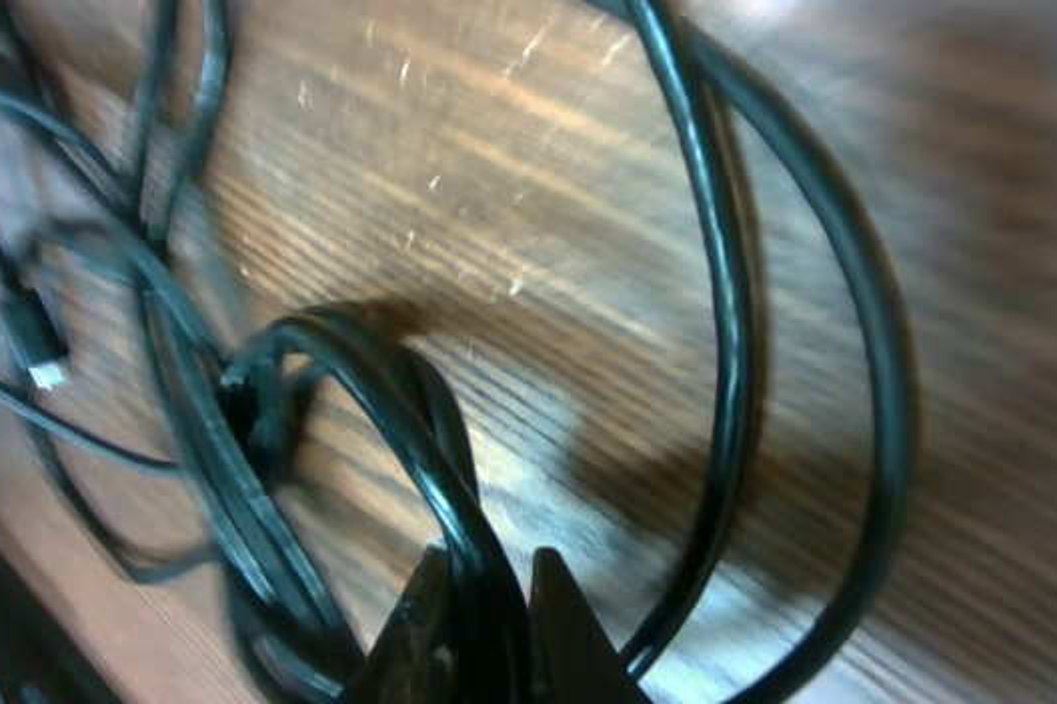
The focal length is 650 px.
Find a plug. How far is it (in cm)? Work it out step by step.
Position in the image: (27, 317)
Edges: (10, 293), (59, 382)
Size in the image = sqrt((59 - 10)**2 + (382 - 293)**2) = 102 px
Real size ~ 3.0 cm
Distance from the camera = focal length * real size / size in the image = 650 * 3.0 / 102 = 19.1 cm
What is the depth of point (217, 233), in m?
0.140
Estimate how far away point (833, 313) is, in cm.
7.9
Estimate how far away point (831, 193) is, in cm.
7.5
